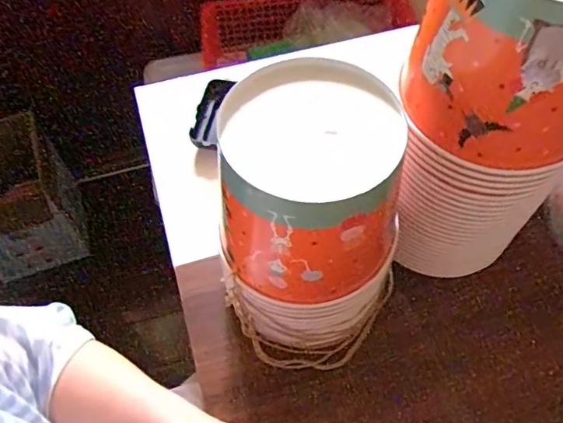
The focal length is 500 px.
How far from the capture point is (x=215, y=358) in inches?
19.78

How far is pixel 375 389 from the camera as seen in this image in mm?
484

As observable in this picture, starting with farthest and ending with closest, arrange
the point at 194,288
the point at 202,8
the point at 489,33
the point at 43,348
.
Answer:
the point at 202,8 → the point at 194,288 → the point at 43,348 → the point at 489,33

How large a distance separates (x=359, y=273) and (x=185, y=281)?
22.3 centimetres

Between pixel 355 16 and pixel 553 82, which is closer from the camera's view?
pixel 553 82

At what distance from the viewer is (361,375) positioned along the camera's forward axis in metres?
0.488

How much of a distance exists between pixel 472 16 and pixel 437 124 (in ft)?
0.283

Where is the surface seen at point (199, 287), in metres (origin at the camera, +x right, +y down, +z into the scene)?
(-0.088, 0.081, 0.539)

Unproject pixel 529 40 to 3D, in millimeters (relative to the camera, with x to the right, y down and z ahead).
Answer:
(148, -102, 301)

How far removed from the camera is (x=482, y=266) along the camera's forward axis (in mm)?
543

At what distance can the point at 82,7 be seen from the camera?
2.240ft

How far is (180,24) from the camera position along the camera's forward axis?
3.375 ft

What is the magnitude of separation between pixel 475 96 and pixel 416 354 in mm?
270

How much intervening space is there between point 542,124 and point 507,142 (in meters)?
0.025

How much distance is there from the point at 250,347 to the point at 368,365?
11.8cm

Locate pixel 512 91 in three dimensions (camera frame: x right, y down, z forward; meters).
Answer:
(0.150, -0.078, 0.328)

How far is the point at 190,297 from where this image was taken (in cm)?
54.0

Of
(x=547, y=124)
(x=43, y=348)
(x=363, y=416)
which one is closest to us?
(x=547, y=124)

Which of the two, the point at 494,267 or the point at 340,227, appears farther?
the point at 494,267

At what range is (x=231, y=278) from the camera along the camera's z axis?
17.02 inches

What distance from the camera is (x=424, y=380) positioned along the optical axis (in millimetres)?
492

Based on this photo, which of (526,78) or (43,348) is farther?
(43,348)

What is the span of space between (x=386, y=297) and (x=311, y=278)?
15.9 centimetres
